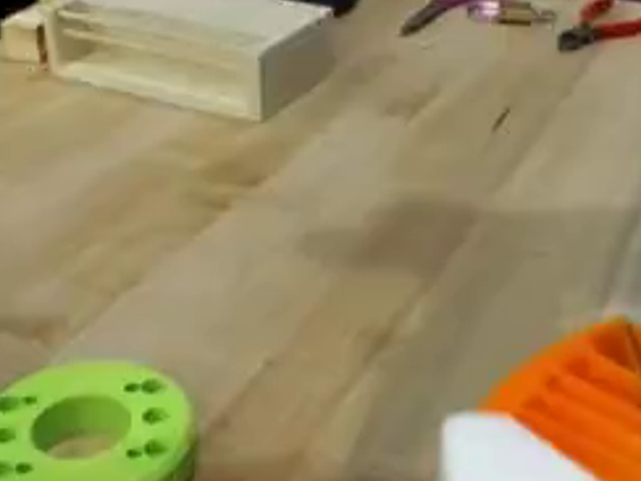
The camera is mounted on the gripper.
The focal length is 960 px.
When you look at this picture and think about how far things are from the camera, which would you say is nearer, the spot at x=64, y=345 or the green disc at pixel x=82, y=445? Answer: green disc at pixel x=82, y=445
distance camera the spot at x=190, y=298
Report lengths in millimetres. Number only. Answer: 496
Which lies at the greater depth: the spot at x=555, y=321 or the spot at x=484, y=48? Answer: spot at x=484, y=48
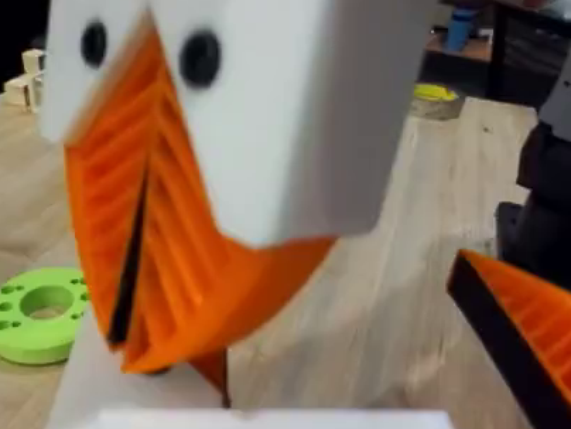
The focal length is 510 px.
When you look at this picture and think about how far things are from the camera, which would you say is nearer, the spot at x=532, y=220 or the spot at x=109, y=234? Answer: spot at x=109, y=234
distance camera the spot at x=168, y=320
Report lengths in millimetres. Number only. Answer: 125
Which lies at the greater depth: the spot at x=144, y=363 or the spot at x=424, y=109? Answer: spot at x=424, y=109
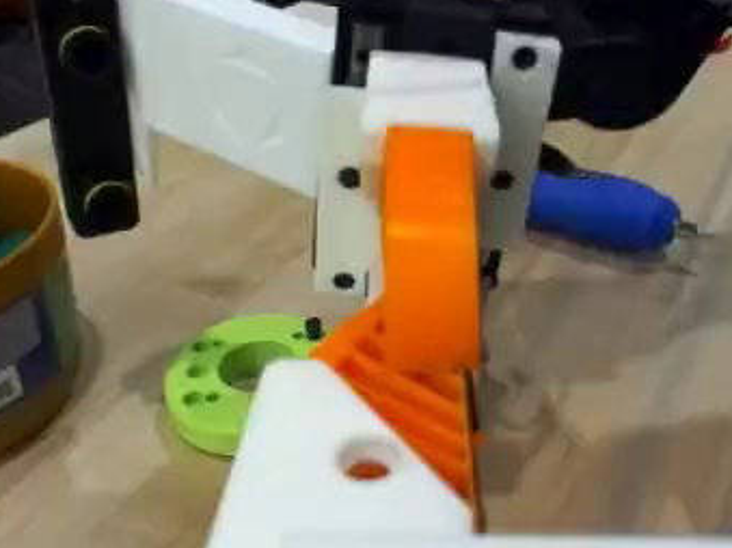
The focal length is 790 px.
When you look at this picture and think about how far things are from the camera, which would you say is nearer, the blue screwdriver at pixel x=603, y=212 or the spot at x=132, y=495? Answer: spot at x=132, y=495
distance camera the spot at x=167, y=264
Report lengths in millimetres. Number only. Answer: 512
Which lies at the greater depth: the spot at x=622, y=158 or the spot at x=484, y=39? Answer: spot at x=622, y=158
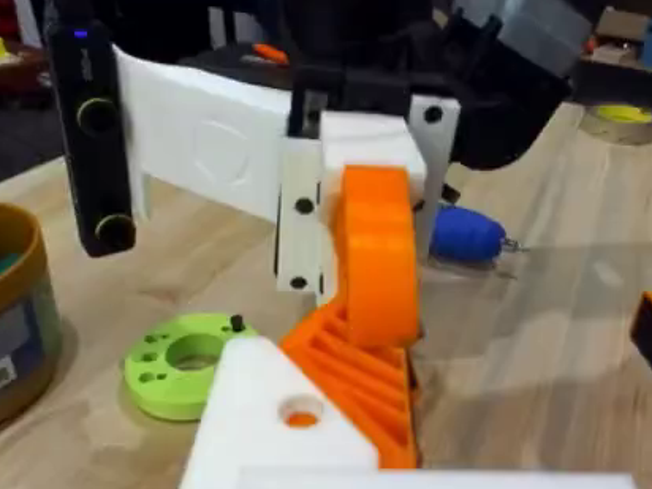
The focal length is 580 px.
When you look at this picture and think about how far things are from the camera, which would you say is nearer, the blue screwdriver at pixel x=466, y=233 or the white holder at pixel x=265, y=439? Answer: white holder
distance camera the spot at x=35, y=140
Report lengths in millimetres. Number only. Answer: 3051
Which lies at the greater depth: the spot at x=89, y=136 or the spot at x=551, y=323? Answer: spot at x=551, y=323
